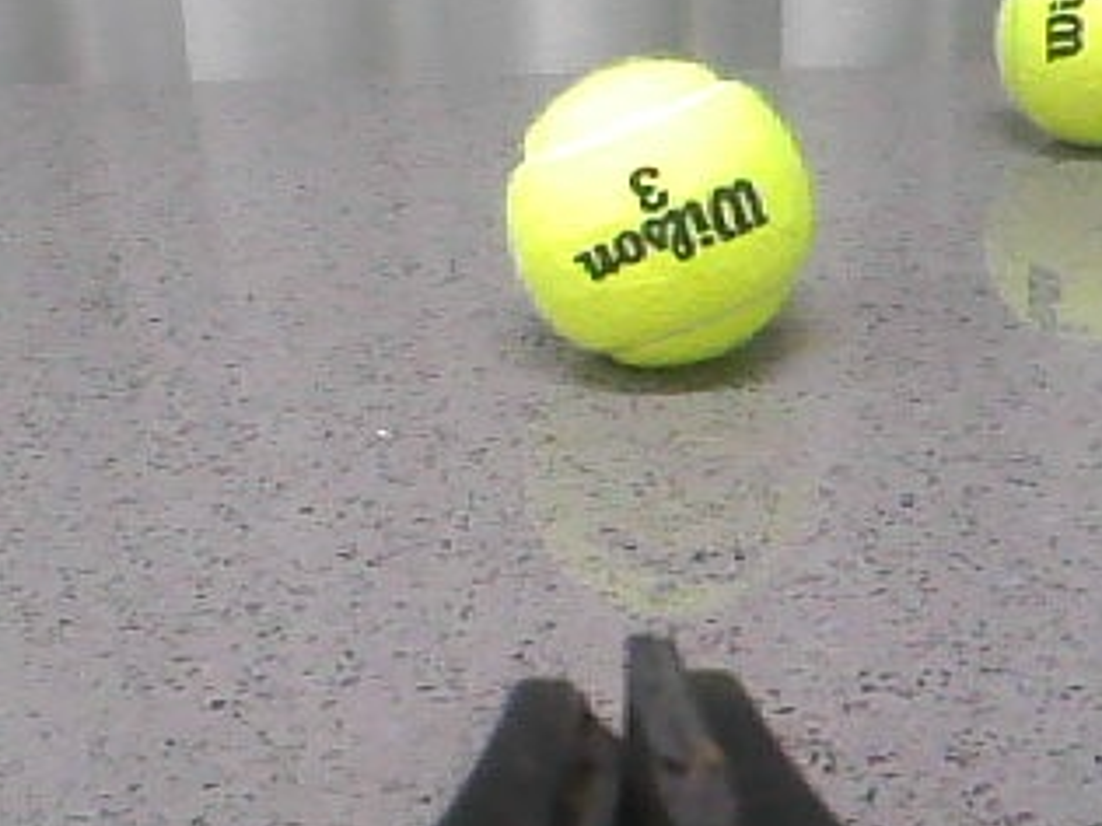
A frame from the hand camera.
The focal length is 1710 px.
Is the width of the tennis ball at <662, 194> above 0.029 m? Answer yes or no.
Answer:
Yes
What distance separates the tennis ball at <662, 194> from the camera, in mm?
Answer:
About 351 mm
